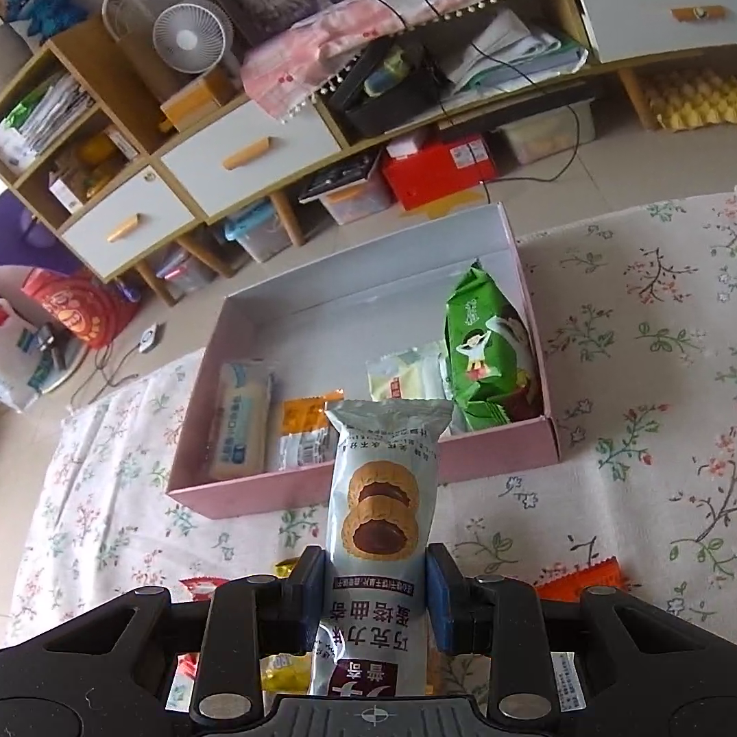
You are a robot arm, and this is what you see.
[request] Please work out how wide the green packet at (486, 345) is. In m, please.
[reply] approx. 0.045 metres
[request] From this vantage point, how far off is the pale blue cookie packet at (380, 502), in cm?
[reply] approx. 12.4 centimetres
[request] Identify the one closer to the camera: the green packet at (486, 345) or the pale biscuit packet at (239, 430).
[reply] the green packet
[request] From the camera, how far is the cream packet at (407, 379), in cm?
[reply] approx. 31.0 centimetres
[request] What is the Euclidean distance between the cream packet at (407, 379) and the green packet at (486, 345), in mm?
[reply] approx. 70 millimetres
